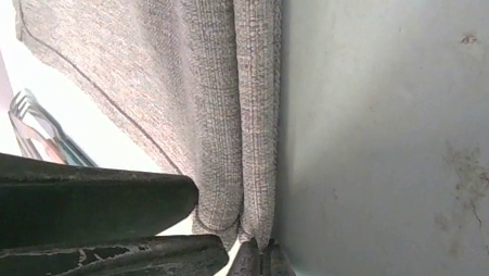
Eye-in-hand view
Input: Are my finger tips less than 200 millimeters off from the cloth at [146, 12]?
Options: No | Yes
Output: Yes
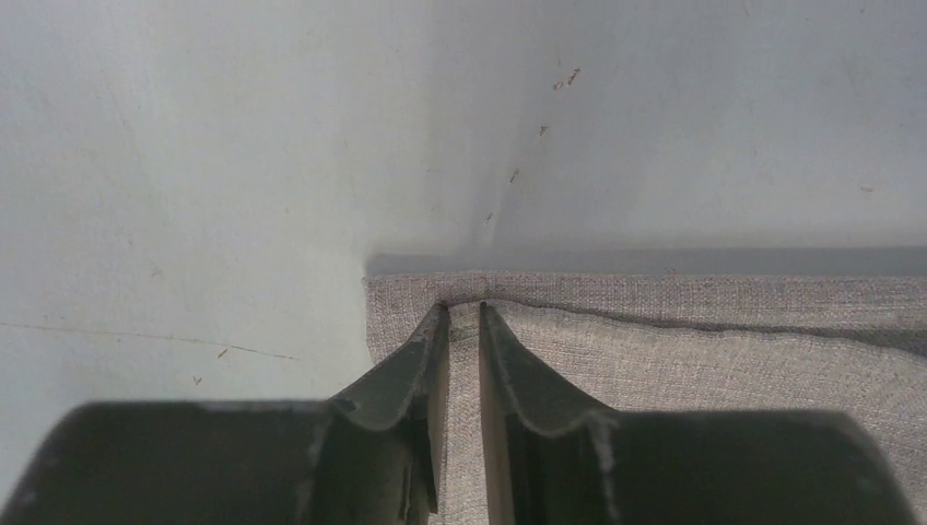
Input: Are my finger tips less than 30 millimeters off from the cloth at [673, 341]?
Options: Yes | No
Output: No
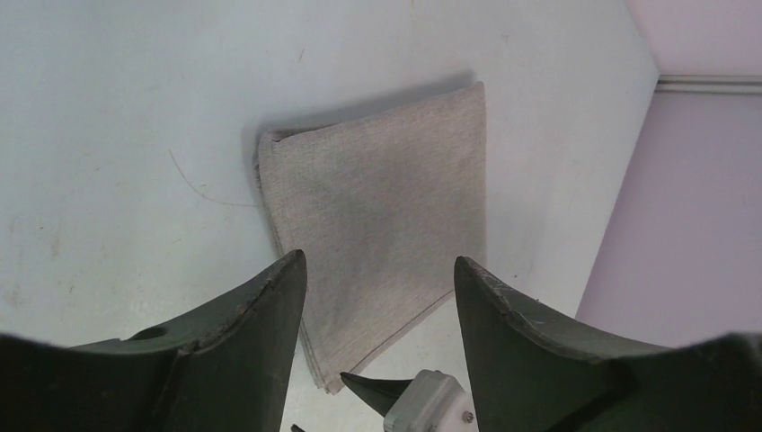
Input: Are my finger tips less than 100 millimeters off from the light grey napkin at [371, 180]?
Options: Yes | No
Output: No
